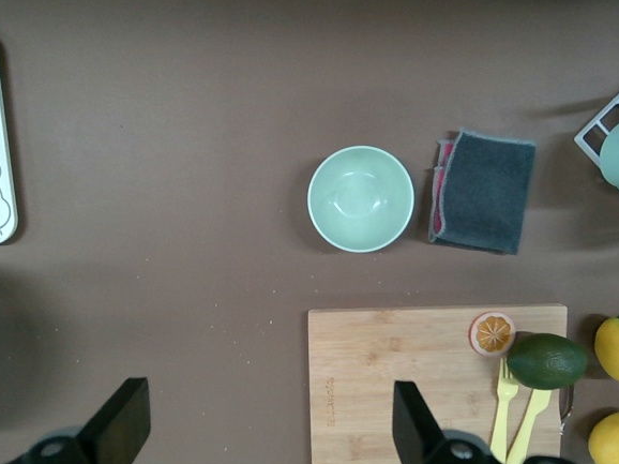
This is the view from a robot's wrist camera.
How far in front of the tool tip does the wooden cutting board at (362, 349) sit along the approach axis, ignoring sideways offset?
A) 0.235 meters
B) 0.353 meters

B

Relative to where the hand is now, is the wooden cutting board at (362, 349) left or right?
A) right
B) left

A

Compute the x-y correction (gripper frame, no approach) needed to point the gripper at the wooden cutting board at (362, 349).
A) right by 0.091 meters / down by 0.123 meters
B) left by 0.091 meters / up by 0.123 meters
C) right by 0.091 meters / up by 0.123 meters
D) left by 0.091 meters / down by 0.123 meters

A

